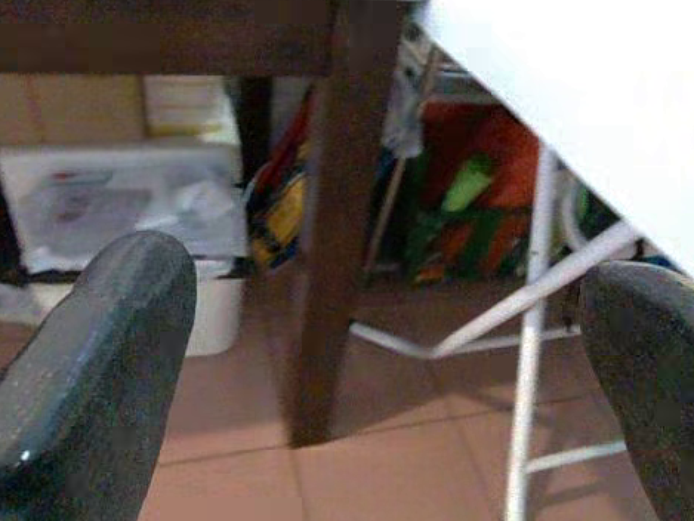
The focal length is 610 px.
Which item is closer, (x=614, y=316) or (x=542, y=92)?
(x=614, y=316)

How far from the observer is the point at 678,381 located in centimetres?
7.5

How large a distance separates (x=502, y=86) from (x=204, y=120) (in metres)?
0.757

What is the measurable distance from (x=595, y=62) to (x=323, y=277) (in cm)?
42.3

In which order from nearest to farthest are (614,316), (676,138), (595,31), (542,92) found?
(614,316) < (676,138) < (542,92) < (595,31)

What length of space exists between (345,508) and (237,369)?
0.994 feet

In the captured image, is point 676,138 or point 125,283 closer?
point 125,283

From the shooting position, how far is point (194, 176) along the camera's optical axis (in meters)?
1.002

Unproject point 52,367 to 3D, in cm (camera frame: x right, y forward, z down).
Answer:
(-3.1, 6.5, 1.1)

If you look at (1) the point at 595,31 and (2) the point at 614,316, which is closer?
(2) the point at 614,316

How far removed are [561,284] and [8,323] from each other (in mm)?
937

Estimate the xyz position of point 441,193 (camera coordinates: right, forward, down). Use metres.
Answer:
(0.173, 1.091, -0.123)

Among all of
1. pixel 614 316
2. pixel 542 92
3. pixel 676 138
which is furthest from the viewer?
pixel 542 92

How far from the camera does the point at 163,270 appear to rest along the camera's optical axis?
0.287 ft

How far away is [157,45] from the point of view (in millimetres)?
478

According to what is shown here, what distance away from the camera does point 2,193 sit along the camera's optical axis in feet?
3.479

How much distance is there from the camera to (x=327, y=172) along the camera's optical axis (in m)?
0.614

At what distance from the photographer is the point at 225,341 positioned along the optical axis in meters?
1.051

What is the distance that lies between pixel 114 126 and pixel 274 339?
1.510 ft

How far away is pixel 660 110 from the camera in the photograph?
1.027 ft

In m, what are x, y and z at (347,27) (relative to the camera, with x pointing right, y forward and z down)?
(0.000, 0.505, -0.198)

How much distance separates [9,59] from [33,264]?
1.446 feet

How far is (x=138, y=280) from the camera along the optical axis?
0.082 metres
